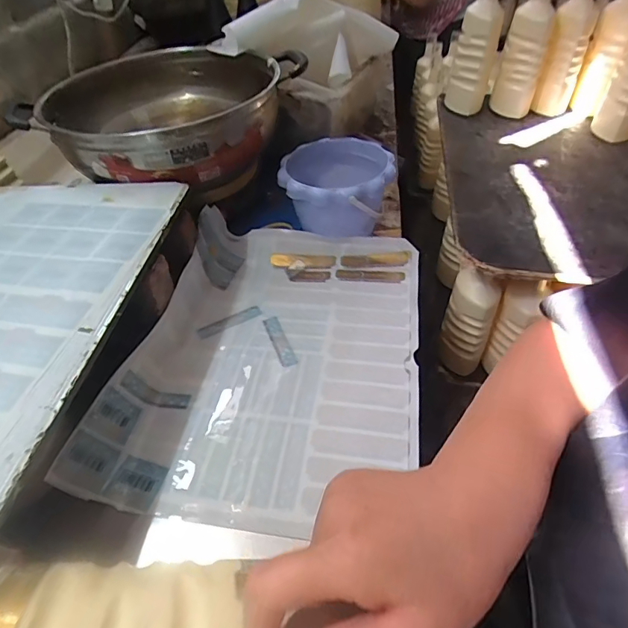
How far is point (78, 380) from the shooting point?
359 millimetres

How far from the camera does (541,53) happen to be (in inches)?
33.82

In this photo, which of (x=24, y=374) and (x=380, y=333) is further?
(x=380, y=333)

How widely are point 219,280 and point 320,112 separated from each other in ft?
1.13

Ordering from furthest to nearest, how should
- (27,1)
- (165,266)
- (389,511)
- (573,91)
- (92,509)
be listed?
(27,1) > (573,91) > (165,266) > (92,509) > (389,511)

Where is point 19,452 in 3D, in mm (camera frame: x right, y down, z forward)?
(-211, 99, 315)

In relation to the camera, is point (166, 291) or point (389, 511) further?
point (166, 291)

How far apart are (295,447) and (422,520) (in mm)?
249

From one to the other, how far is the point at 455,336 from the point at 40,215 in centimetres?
63.3

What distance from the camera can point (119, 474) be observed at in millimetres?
425

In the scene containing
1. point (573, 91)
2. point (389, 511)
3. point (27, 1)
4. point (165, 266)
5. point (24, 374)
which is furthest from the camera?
point (27, 1)

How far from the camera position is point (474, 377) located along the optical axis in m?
0.78

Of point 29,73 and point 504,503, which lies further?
point 29,73

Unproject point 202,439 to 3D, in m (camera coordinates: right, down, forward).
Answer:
(-0.114, 0.129, 0.451)

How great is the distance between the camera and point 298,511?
39.6cm

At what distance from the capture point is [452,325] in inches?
29.31

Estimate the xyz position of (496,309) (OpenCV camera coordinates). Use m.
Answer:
(0.278, -0.007, 0.670)

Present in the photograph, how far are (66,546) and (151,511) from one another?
71 millimetres

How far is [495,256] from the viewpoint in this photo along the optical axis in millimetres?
575

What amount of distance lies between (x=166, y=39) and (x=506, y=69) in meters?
1.17

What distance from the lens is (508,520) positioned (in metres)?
0.21

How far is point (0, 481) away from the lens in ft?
0.98

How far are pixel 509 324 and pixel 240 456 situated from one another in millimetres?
467
